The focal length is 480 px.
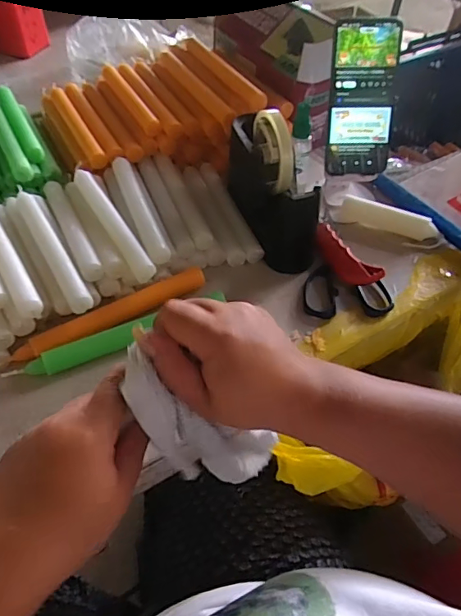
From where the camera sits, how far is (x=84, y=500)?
0.791 feet

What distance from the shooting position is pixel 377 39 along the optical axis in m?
0.53

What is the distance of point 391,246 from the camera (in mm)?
593

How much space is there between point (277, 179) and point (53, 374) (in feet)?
1.04

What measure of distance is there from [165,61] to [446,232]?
478 mm

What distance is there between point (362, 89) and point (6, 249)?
0.43m

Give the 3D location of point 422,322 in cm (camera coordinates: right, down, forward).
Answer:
(21.7, 1.6, 54.1)

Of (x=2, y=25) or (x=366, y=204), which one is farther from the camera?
(x=2, y=25)

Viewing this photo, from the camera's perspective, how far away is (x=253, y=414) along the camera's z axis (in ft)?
0.93

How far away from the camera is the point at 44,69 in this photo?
0.90 metres

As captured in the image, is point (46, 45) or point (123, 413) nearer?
point (123, 413)

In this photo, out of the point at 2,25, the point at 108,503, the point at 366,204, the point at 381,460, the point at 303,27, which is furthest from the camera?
the point at 2,25

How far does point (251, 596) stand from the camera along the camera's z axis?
0.28 m

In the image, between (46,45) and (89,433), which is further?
(46,45)

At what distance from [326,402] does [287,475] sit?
0.20 metres

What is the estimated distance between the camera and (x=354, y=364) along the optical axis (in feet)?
1.62

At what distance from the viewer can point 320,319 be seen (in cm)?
51.2

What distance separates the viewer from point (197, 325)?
0.28m

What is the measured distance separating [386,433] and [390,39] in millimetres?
442

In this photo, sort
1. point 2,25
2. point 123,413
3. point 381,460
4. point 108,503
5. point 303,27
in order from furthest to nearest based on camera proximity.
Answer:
point 2,25 > point 303,27 > point 381,460 > point 123,413 > point 108,503

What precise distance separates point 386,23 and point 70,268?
0.43m

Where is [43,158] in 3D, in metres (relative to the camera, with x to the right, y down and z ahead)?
(-0.246, -0.196, 0.628)

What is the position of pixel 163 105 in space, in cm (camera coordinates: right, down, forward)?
(-9.2, -27.7, 65.7)
